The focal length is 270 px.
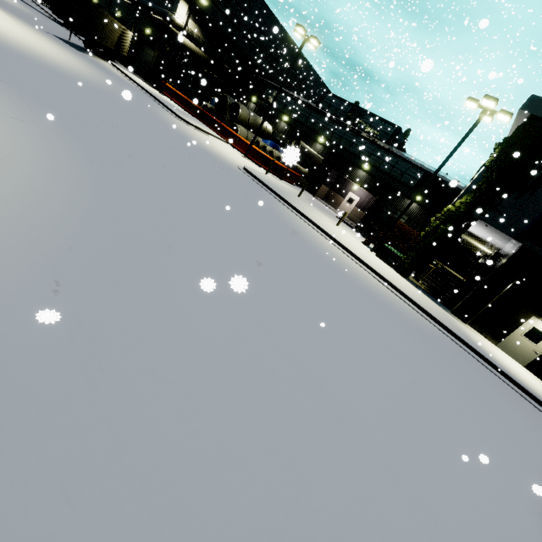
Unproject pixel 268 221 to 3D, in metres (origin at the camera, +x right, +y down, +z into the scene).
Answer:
(-0.12, -2.06, 11.25)

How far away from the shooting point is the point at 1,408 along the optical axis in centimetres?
213

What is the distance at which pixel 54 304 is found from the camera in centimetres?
309

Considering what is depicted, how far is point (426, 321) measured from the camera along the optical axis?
1214 centimetres

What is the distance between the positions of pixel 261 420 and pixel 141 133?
12649 millimetres

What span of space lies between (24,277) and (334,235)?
13556 mm

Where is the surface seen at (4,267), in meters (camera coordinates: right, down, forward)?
(-3.06, -0.04, 3.11)

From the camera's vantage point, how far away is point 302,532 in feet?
8.44

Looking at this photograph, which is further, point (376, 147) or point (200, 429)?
point (376, 147)

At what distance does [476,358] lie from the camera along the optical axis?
1140 centimetres

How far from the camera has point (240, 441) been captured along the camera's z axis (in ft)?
9.68

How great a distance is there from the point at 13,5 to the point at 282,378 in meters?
39.8

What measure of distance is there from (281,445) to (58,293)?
3193mm

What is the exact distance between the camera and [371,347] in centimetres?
677

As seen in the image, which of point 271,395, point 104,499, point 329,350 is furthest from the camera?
point 329,350

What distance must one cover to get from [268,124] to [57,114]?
2685 centimetres

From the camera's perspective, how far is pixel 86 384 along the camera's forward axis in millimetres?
2596

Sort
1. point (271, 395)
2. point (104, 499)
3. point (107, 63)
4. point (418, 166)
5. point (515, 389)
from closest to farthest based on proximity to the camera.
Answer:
point (104, 499), point (271, 395), point (515, 389), point (418, 166), point (107, 63)

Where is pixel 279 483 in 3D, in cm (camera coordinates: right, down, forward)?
(9, 222, 282)

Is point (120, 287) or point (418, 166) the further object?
point (418, 166)

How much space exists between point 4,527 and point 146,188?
686 centimetres

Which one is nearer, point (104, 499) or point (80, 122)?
point (104, 499)

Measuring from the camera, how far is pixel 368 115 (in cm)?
3008
